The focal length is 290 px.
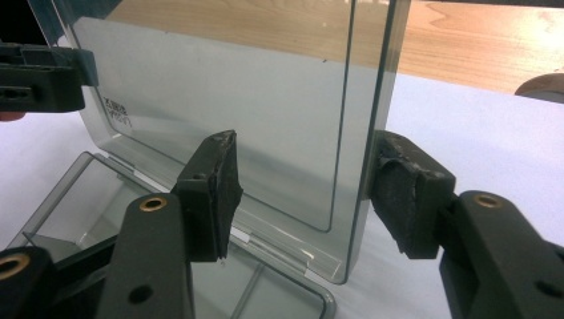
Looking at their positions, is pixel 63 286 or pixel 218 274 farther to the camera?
pixel 218 274

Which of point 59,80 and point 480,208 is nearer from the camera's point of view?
point 480,208

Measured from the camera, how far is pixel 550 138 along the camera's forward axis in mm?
150

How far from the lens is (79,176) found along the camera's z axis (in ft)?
0.66

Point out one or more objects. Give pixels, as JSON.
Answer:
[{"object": "lid", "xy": [220, 85]}]

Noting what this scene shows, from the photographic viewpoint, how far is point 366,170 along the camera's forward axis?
0.310 ft

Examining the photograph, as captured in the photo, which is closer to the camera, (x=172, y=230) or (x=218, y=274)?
(x=172, y=230)

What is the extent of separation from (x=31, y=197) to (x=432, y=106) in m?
0.34

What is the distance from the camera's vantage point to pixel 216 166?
0.08 m

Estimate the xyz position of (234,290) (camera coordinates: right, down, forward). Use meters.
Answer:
(-0.026, 0.074, 0.165)

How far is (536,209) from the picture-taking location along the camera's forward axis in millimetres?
138

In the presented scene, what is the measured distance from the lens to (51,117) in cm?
32.4

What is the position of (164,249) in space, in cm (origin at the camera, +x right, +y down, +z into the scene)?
(-2.3, 1.8, 5.8)

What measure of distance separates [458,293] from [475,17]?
244mm

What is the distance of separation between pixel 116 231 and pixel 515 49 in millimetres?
318

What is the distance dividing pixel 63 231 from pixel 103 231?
0.03 m

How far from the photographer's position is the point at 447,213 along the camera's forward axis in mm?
72

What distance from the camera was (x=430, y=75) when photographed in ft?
0.71
